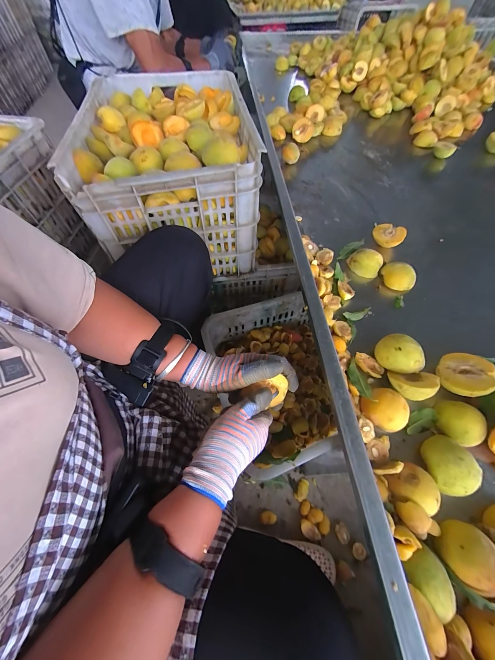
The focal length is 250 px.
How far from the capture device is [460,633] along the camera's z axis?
0.220 metres

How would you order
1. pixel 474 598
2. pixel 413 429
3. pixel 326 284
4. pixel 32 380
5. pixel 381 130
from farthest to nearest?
1. pixel 381 130
2. pixel 326 284
3. pixel 413 429
4. pixel 474 598
5. pixel 32 380

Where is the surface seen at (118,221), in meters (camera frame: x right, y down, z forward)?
(-0.237, -0.200, 0.452)

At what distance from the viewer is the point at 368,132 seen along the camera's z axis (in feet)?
2.986

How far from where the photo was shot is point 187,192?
17.41 inches

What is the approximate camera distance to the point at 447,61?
36.90 inches

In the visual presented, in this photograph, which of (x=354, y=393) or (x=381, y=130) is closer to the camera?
(x=354, y=393)

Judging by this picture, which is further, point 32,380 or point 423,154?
point 423,154

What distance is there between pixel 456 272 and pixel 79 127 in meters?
0.796

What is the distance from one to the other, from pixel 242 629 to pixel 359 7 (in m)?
2.472

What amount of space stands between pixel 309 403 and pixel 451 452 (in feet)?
0.834

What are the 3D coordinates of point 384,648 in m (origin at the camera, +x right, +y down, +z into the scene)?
(0.267, 0.619, 0.479)

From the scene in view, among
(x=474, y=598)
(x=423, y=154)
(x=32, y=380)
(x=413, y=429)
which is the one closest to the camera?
(x=32, y=380)

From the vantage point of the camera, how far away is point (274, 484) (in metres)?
0.644

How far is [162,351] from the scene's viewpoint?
0.328m

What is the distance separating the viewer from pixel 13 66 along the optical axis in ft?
5.456

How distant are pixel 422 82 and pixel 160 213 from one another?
1.201 meters

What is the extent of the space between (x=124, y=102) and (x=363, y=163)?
25.75 inches

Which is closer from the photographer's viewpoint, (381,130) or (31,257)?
(31,257)

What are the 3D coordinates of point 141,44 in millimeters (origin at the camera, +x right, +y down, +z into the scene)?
(-294, -790, 680)

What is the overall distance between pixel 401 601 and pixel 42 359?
0.353 m

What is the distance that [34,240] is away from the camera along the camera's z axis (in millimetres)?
239

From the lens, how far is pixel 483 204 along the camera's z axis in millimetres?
615
